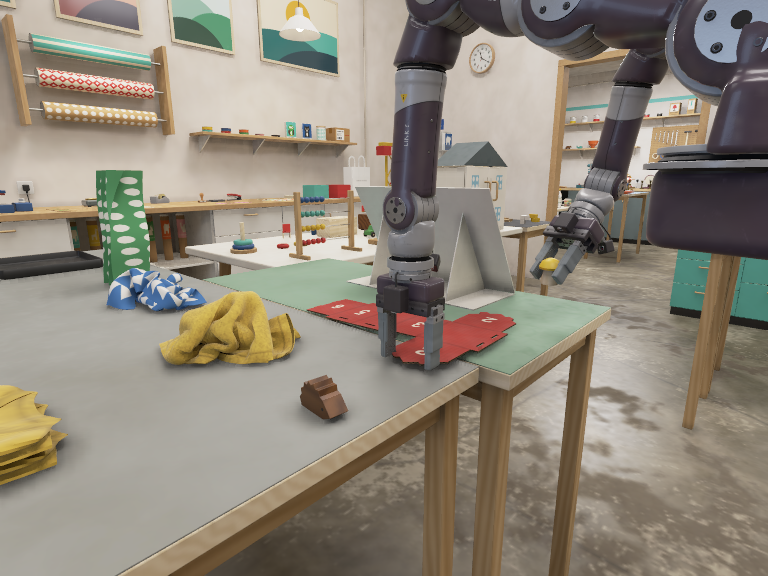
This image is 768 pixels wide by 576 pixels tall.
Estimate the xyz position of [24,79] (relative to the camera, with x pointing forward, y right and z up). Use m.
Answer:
(2.909, -2.320, 1.345)

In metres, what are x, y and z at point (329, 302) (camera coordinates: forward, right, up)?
(1.070, -0.129, -0.034)

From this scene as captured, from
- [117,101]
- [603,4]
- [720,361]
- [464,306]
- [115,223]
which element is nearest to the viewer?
[603,4]

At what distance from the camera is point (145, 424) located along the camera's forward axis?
541 mm

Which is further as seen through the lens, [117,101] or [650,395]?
[117,101]

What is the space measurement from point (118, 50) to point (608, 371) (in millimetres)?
3849

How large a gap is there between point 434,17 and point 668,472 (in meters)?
1.859

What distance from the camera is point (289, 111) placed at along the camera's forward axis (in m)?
4.391

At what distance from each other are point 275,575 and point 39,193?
3.071 meters

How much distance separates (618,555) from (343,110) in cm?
461.0

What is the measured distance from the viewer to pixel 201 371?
27.15 inches

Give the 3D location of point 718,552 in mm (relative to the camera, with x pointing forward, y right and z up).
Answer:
(1343, 997, -788)

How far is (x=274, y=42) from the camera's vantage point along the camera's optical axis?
13.571ft

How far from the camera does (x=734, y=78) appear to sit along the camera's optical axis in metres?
0.349

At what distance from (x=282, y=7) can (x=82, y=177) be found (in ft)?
7.713

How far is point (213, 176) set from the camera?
3933 millimetres

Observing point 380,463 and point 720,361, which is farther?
point 720,361

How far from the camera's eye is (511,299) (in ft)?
3.583

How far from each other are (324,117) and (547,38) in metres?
4.596

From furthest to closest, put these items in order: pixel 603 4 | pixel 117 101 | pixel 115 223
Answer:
pixel 117 101 → pixel 115 223 → pixel 603 4

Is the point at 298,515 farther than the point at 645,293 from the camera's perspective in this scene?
No

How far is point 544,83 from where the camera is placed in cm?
453.7

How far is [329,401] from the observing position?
54.9 cm
